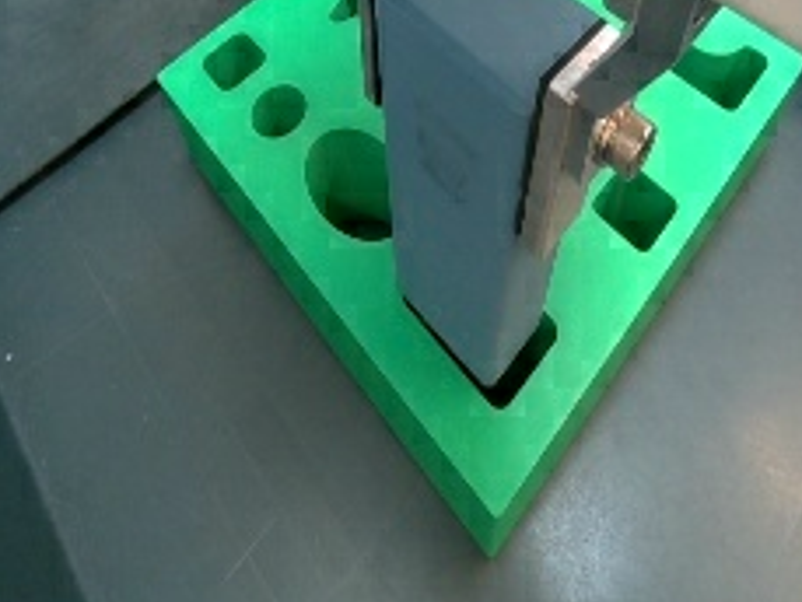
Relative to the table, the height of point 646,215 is 3.2 centimeters.
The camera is 23.0 centimeters above the table.
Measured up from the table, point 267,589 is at 0.0 centimeters.
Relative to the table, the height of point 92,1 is 3.9 centimeters.
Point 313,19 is 4.9 centimeters above the table.
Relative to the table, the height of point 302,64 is 4.9 centimeters.
